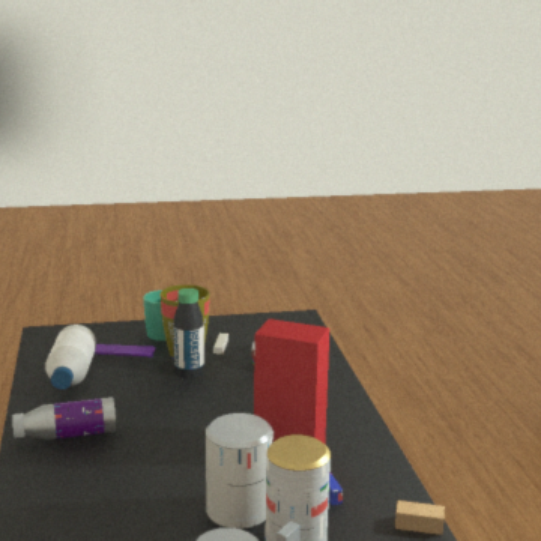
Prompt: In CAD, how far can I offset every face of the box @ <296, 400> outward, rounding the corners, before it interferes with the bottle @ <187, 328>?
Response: 0.197m

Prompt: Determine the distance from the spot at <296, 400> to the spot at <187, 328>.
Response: 0.276m

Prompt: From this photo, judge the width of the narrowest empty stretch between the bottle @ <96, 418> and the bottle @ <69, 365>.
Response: 0.079m

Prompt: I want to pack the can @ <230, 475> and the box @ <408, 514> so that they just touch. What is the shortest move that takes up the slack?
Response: 0.141m

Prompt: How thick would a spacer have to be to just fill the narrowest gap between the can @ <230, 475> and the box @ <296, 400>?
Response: 0.086m

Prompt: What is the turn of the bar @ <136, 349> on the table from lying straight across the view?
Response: 5 degrees

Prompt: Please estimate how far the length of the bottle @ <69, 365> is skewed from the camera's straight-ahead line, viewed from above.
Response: 2 degrees

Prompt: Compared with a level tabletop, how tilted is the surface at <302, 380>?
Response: 90 degrees

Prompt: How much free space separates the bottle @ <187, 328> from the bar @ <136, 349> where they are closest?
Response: 0.061m

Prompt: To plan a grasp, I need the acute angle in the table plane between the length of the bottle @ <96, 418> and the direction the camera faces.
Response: 75 degrees

